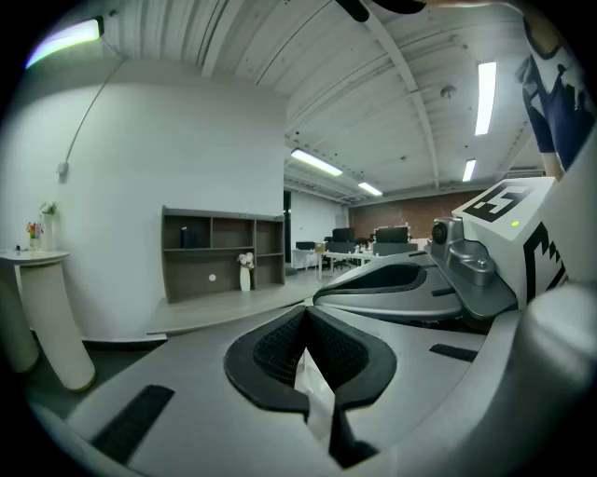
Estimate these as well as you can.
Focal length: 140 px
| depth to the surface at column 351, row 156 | 2788 millimetres |
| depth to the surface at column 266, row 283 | 1172 millimetres |
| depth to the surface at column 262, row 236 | 1173 millimetres |
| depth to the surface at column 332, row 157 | 2916 millimetres |
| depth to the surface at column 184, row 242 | 710 millimetres |
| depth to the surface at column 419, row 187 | 4061 millimetres |
